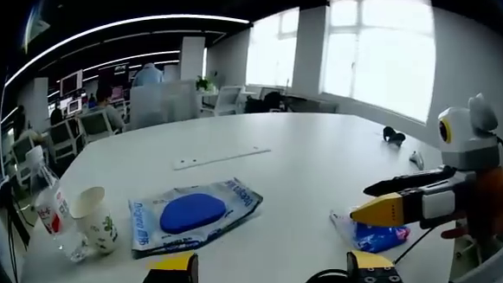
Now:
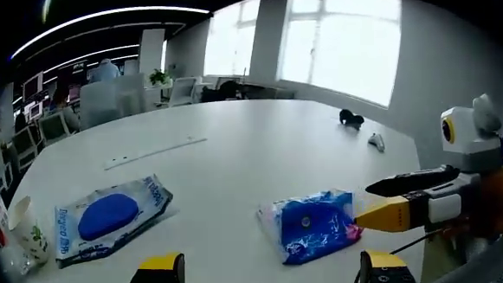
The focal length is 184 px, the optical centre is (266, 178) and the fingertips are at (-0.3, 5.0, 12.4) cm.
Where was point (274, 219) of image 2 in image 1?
[350, 221]
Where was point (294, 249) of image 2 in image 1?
[363, 245]
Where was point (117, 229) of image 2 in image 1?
[205, 225]
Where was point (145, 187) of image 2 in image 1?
[228, 189]
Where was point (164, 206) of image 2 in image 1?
[255, 207]
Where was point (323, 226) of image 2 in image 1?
[381, 228]
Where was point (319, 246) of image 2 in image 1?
[378, 243]
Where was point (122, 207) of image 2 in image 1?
[208, 205]
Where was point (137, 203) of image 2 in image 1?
[224, 203]
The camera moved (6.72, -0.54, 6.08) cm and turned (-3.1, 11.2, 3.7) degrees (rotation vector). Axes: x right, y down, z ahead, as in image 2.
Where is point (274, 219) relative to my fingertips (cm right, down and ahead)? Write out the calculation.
In image 1: (350, 221)
Lens distortion: too large to triangulate
Depth ≈ 21.3 cm
Right of the camera = (x − centre x) × depth ÷ focal length = (274 − 266) × 21.3 ÷ 184 = 0.9 cm
Down from the camera = (y − centre y) × depth ÷ focal length = (219 − 178) × 21.3 ÷ 184 = 4.7 cm
From the fingertips = (right, down, depth) − fingertips = (0.9, 4.7, 21.3) − (-0.3, 5.0, 12.4) = (1.2, -0.3, 8.9) cm
If I closed now, would that point be between the fingertips? no
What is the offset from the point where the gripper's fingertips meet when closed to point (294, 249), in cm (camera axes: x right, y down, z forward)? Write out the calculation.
In image 1: (363, 245)
Lens distortion: too large to triangulate
Depth ≈ 20.3 cm
Right of the camera ≈ 3.3 cm
Down from the camera ≈ 8.4 cm
From the fingertips = (right, down, depth) − fingertips = (3.3, 8.4, 20.3) − (-0.3, 5.0, 12.4) = (3.6, 3.4, 7.9) cm
If I closed now, would that point be between the fingertips? no
